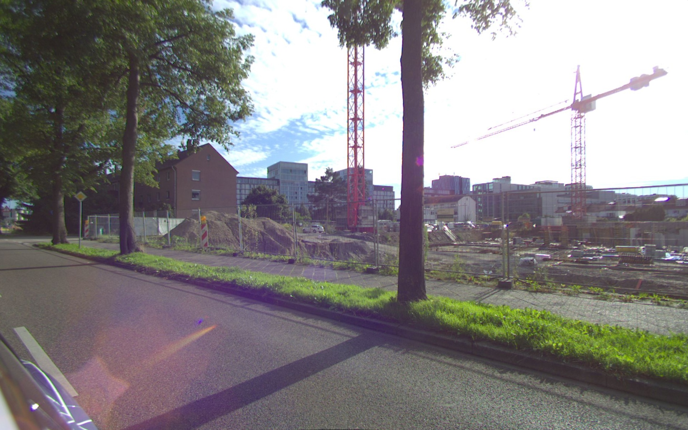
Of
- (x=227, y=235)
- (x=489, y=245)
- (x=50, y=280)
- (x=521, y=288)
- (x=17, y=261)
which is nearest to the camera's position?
(x=50, y=280)

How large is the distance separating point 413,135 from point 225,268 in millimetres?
7098

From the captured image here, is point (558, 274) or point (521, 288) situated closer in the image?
point (521, 288)

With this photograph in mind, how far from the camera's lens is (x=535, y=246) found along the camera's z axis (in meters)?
64.9

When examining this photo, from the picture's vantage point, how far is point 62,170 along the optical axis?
20.7 metres

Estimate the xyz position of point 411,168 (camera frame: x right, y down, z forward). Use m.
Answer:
(1.09, -0.66, 5.38)

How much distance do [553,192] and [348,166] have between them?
171 ft

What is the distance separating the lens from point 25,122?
76.6 feet

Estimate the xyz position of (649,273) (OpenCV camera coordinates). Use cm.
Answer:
(2076, 390, 2386)

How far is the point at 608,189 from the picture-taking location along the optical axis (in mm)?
6523

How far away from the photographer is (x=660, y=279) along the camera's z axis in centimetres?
2254

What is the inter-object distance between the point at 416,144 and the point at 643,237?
72.3 meters

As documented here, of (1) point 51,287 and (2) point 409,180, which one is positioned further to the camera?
(1) point 51,287

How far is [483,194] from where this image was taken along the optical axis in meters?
8.08

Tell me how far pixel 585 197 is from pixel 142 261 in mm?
89962

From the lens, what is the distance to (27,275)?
10130 millimetres

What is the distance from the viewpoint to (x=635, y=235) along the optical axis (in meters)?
57.4

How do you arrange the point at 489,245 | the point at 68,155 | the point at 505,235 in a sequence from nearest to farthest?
the point at 505,235 → the point at 68,155 → the point at 489,245

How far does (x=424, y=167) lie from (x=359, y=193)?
5253 cm

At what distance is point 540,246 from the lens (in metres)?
64.4

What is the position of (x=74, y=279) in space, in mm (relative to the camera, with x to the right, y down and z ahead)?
(-7045, 1699, 9545)

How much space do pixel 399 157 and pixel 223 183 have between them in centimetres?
5231

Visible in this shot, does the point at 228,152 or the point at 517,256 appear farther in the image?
the point at 228,152
